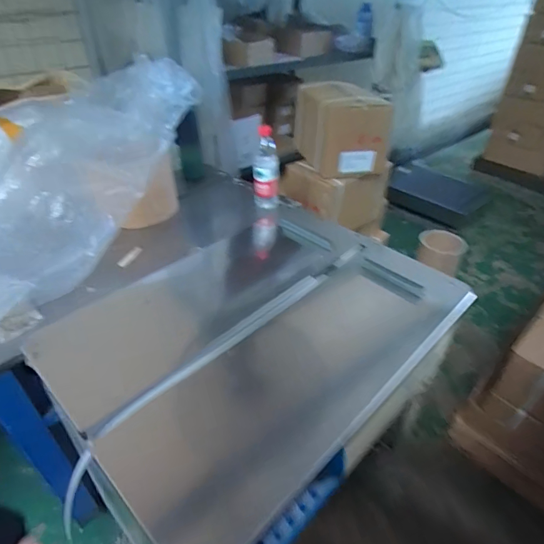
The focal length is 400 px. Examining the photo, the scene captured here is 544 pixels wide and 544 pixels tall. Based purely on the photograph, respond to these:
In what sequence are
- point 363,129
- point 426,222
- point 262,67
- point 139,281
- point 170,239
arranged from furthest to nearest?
point 426,222
point 262,67
point 363,129
point 170,239
point 139,281

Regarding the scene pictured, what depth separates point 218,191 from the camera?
1300mm

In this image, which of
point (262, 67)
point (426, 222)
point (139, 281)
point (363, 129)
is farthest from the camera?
point (426, 222)

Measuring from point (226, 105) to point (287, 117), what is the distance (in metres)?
0.574

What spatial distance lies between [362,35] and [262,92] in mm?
567

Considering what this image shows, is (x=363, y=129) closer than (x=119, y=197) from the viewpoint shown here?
No

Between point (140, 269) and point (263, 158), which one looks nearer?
point (140, 269)

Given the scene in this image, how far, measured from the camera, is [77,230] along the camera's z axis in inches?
34.09

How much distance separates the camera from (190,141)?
4.075 ft

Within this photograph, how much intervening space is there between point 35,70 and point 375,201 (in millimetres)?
1282

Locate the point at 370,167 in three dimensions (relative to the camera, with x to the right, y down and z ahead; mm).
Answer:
(325, -345, 1314)

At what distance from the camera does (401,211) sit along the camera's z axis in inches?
90.47

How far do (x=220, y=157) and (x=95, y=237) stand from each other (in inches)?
30.82

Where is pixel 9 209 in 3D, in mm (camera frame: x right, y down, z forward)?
(-590, -141, 897)

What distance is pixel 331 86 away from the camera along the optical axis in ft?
4.356

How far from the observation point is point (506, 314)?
172.5cm

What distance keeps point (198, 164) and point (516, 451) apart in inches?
51.11

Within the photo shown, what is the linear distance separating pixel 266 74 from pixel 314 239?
883 millimetres

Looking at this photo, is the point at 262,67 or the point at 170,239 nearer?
the point at 170,239

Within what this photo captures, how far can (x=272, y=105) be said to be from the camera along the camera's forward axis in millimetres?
1722

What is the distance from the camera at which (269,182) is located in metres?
1.093

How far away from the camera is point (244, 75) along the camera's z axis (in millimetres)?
1504

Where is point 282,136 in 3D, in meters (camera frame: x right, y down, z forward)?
(0.049, -0.641, 1.880)
